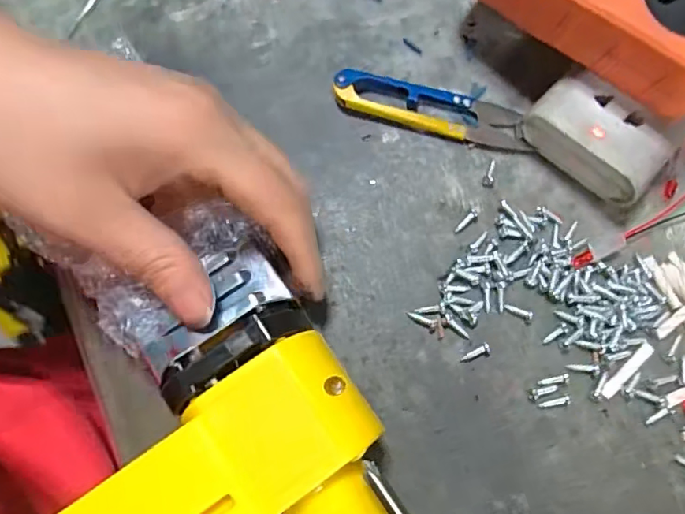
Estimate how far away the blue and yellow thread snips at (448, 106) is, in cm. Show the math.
Opposite edges: (332, 86), (520, 133)
Physical size ≈ 9.6 cm
Size in the image = √((520 - 332)² + (133 - 86)²) = 194 px
Focal length ≈ 520 px
Distance from the camera = focal length · physical size / size in the image = 520 · 9.6 / 194 = 25.7 cm
